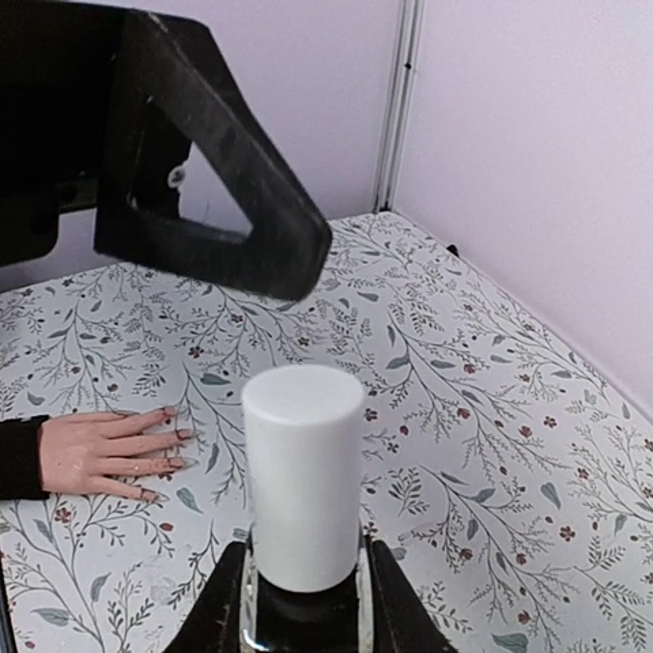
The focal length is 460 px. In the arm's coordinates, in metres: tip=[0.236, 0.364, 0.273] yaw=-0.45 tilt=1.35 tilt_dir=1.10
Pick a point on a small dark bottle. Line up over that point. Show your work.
Small dark bottle: at (299, 631)
Going straight down, the gripper lands at: (306, 560)
Error right in the picture ≈ -0.004 m
Error up in the picture ≈ -0.022 m
Picture right, in the arm's axes = (cos(yaw), sin(yaw)) = (cos(-0.45), sin(-0.45)) = (0.900, -0.435)
Picture up, in the arm's axes = (-sin(yaw), cos(yaw)) = (0.435, 0.900)
Move = error right × picture right + error up × picture up = -0.004 × (0.900, -0.435) + (-0.022) × (0.435, 0.900) = (-0.013, -0.018) m
Target = tip + move = (0.236, 0.364) + (-0.013, -0.018) = (0.223, 0.346) m
Length of the move = √((-0.013)² + (-0.018)²) = 0.022 m
Already lined up (within 0.02 m)? 0.022 ≥ 0.02, so no
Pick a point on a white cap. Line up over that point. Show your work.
White cap: at (302, 471)
Going straight down, the gripper lands at: (306, 560)
Error right in the picture ≈ -0.005 m
Error up in the picture ≈ -0.011 m (as if seen from straight overhead; perspective puts the point's pixel above the landing spot)
Picture right, in the arm's axes = (cos(yaw), sin(yaw)) = (cos(-0.45), sin(-0.45)) = (0.900, -0.435)
Picture up, in the arm's axes = (-sin(yaw), cos(yaw)) = (0.435, 0.900)
Move = error right × picture right + error up × picture up = -0.005 × (0.900, -0.435) + (-0.011) × (0.435, 0.900) = (-0.009, -0.008) m
Target = tip + move = (0.236, 0.364) + (-0.009, -0.008) = (0.227, 0.356) m
Length of the move = √((-0.009)² + (-0.008)²) = 0.012 m
Already lined up (within 0.02 m)? 0.012 < 0.02, so yes
